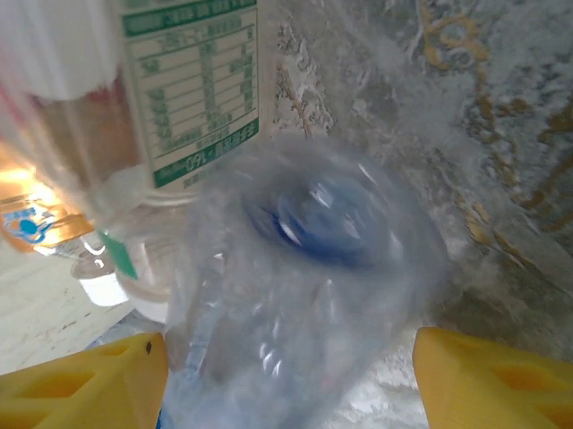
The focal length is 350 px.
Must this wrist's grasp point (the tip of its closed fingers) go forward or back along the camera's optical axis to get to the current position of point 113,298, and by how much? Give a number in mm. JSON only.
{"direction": "forward", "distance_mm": 57}

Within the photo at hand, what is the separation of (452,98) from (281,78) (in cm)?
4.3

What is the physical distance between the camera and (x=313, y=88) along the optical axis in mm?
86

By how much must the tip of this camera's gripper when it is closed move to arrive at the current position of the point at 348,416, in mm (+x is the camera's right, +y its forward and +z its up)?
(25, 56, -51)

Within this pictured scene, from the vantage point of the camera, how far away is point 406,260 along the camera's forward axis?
89 mm

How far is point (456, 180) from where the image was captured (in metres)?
0.075

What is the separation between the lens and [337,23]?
7.5 centimetres

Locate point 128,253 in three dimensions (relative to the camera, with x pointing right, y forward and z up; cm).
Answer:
(-4.6, 10.0, -1.1)

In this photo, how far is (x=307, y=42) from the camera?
3.20 inches

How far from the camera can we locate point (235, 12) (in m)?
0.060

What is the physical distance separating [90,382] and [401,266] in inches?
2.86

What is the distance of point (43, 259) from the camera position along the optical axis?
0.159 m

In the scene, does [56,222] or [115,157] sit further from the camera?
[56,222]

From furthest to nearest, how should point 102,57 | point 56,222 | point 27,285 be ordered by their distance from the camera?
point 27,285 > point 56,222 > point 102,57

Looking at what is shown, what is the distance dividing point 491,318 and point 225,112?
79mm

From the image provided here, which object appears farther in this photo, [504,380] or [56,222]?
[56,222]

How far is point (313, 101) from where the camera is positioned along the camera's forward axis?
88mm

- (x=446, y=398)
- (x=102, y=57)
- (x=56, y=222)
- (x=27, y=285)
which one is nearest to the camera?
(x=102, y=57)

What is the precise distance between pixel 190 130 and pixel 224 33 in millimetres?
18

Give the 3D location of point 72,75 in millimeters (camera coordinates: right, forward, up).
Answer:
(-34, 55, 22)

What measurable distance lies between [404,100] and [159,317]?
108 mm

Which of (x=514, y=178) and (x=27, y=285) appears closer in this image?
(x=514, y=178)

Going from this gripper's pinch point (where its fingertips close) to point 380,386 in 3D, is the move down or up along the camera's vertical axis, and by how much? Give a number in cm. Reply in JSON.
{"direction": "down", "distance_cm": 2.6}

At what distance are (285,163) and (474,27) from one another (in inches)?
1.94

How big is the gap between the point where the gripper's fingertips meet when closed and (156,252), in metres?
0.046

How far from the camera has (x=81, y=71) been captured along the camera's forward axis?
0.055 meters

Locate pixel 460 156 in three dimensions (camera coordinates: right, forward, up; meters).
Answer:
(0.036, 0.072, 0.012)
